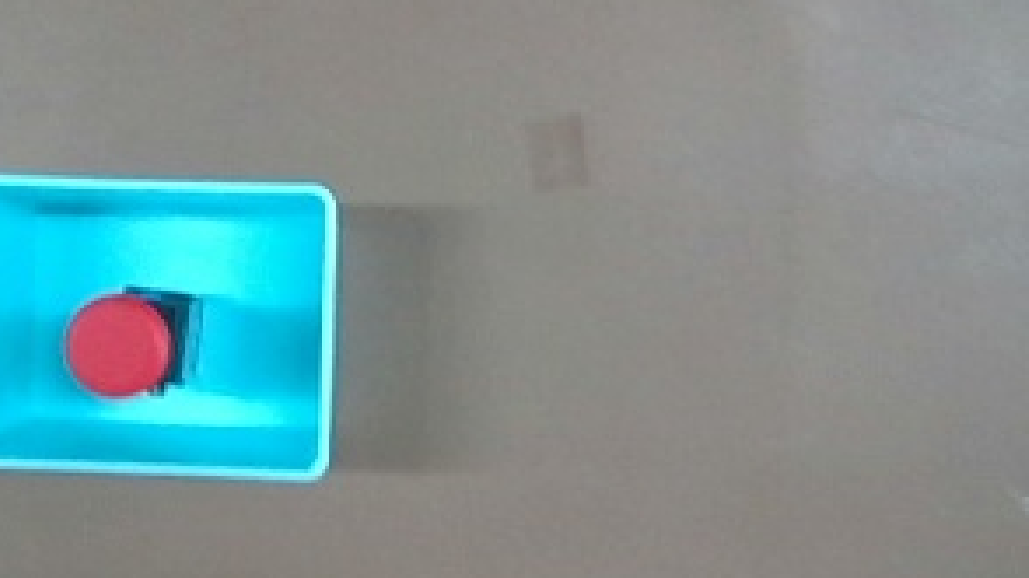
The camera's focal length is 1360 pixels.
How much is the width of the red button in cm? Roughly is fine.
4 cm
